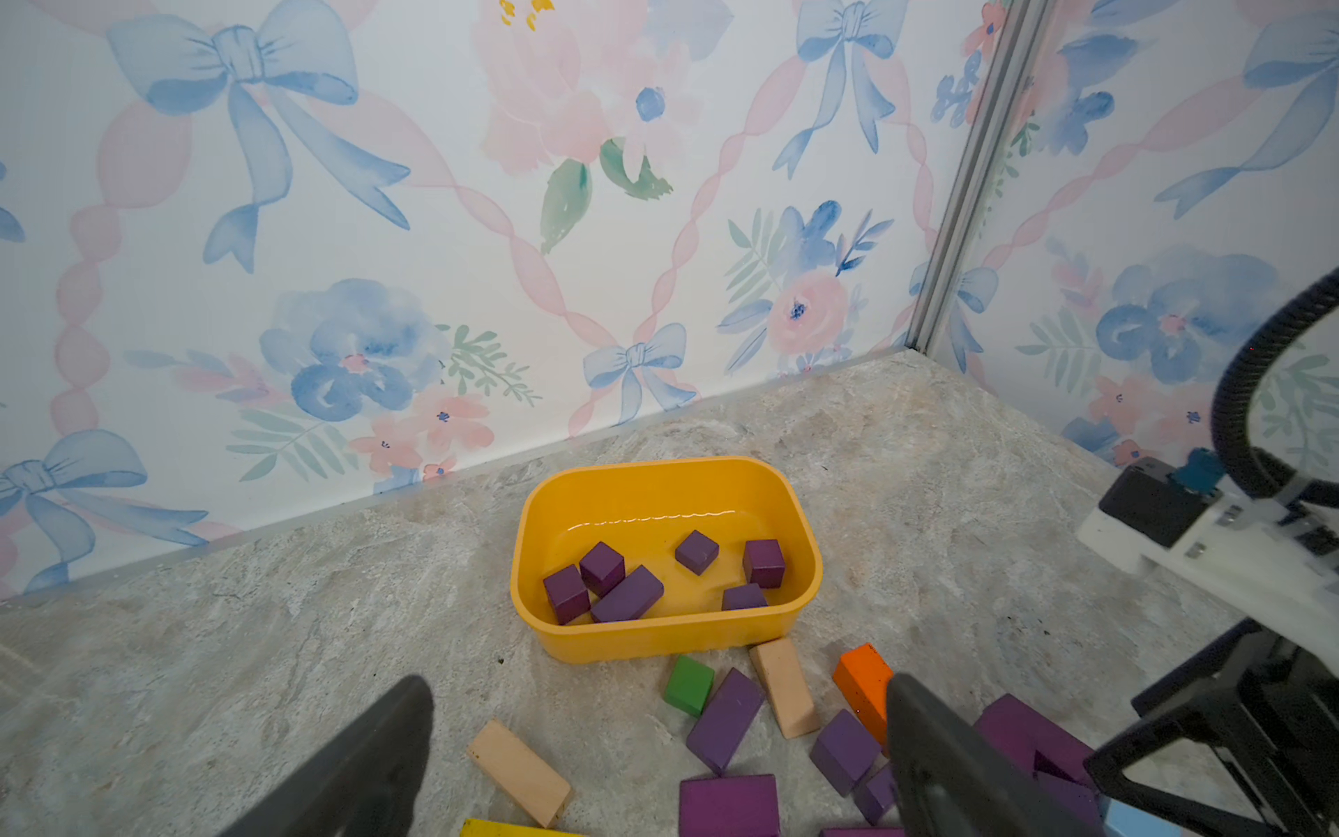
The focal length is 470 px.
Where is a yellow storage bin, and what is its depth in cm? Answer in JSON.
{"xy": [653, 637], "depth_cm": 34.3}
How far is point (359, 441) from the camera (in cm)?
50.8
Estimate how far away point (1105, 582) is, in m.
0.425
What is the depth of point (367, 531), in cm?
48.0
